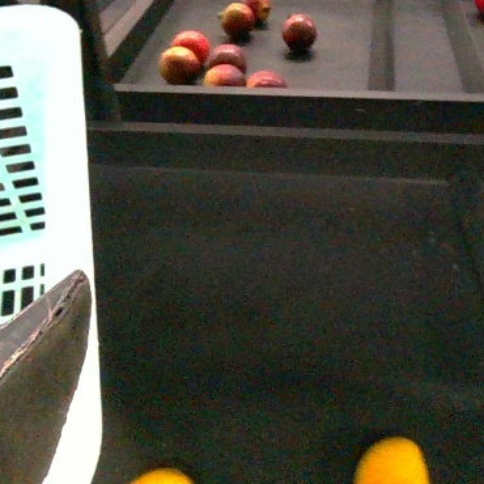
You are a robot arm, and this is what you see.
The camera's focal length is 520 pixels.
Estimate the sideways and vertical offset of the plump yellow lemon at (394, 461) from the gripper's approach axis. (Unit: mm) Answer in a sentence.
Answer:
The alignment correction needed for the plump yellow lemon at (394, 461) in the gripper's frame is 98 millimeters to the right and 338 millimeters down.
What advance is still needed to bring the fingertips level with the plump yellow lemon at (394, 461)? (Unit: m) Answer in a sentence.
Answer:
The gripper's remaining advance to be level with the plump yellow lemon at (394, 461) is 0.171 meters.
